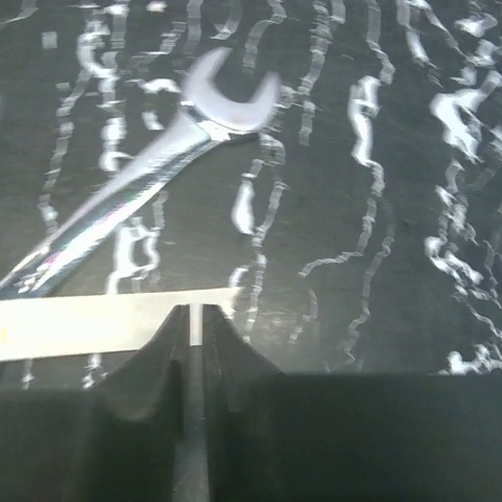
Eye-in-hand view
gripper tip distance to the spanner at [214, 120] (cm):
11
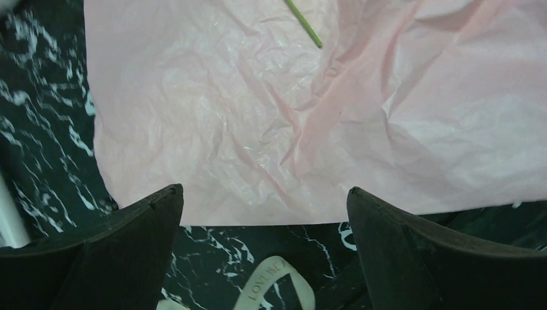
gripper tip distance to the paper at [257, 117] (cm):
16
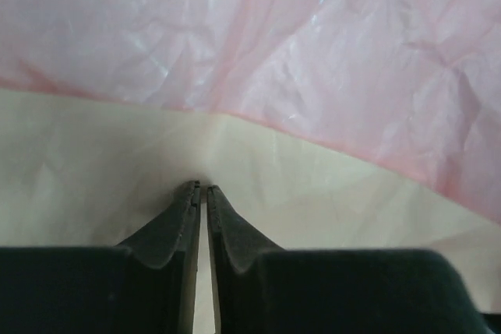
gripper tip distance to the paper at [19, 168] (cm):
7
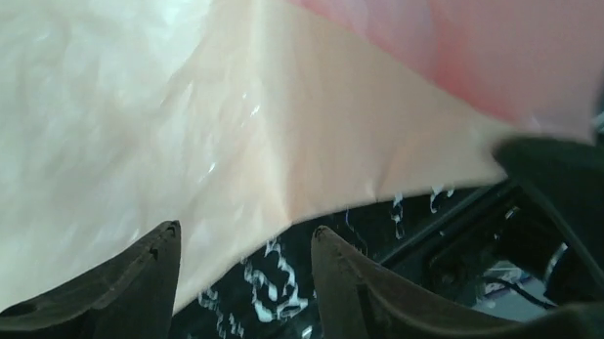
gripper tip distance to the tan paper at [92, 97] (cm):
11
